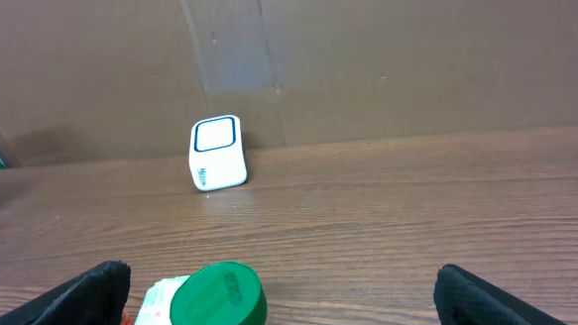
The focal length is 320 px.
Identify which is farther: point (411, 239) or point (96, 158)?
point (96, 158)

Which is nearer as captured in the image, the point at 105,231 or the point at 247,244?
the point at 247,244

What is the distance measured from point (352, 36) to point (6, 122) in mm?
870

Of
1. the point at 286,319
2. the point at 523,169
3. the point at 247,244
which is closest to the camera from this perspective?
the point at 286,319

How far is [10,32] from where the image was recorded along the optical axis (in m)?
0.673

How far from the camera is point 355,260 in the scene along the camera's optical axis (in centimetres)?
34.7

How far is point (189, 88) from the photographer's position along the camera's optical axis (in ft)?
2.124

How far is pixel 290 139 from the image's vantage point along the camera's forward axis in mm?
655

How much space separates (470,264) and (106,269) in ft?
1.090

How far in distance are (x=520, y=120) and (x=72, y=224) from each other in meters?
0.773

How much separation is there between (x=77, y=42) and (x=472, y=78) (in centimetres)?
76.0

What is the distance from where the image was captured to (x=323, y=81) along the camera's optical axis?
0.589 metres

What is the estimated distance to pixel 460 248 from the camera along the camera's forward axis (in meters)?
0.337

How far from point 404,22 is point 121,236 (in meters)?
0.550

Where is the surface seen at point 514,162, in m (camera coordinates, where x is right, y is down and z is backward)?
(0.325, -0.001, -0.468)

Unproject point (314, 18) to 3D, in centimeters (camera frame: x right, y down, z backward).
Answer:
(4.3, -24.4, -54.3)

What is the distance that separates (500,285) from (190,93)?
58.9 centimetres

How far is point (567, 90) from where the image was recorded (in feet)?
1.708

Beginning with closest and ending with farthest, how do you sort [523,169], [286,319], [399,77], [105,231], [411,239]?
[286,319] < [411,239] < [523,169] < [105,231] < [399,77]

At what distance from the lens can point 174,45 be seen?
24.07 inches

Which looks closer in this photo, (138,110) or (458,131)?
(458,131)

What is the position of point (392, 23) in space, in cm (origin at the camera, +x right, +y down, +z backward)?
(16.8, -22.7, -52.4)

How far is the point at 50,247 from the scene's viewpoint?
46.9 centimetres
